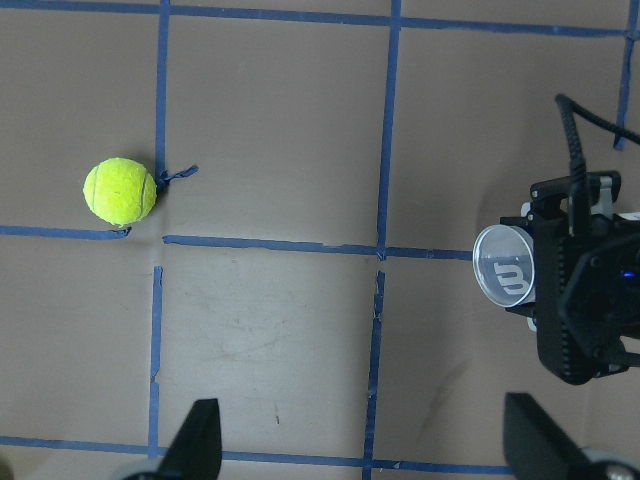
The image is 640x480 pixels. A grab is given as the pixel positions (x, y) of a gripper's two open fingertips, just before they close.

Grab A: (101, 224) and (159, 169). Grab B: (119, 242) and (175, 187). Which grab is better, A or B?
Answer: A

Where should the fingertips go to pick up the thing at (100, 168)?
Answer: [[125, 148], [125, 234]]

